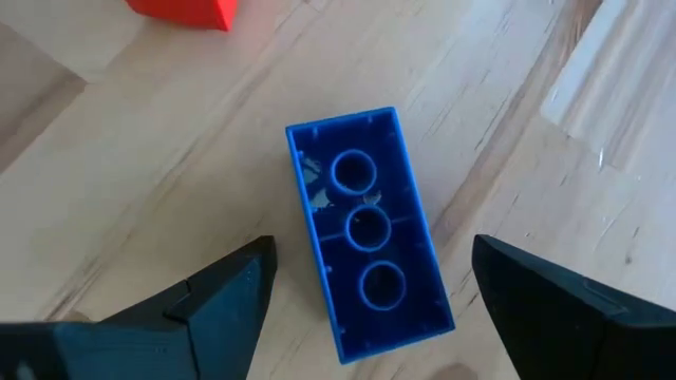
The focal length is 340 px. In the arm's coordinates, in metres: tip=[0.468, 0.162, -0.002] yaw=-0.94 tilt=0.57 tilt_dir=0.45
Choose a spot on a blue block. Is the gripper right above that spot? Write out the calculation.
Blue block: pixel (369, 243)
Going straight down, the gripper lands at: (378, 249)
Gap right in the image ≈ -0.007 m
Gap up in the image ≈ 0.001 m
Image right, in the arm's axes = (cos(yaw), sin(yaw)) = (cos(-0.94), sin(-0.94)) = (0.590, -0.808)
Image up, in the arm's axes = (-sin(yaw), cos(yaw)) = (0.808, 0.590)
Move = gap right * image right + gap up * image up = -0.007 * (0.590, -0.808) + 0.001 * (0.808, 0.590) = (-0.003, 0.006) m
Target = tip + move = (0.468, 0.162) + (-0.003, 0.006) = (0.465, 0.168) m
Length of the move = sqrt((-0.003)^2 + 0.006^2) = 0.007 m
Lined up (within 0.02 m)? 0.007 < 0.02, so yes
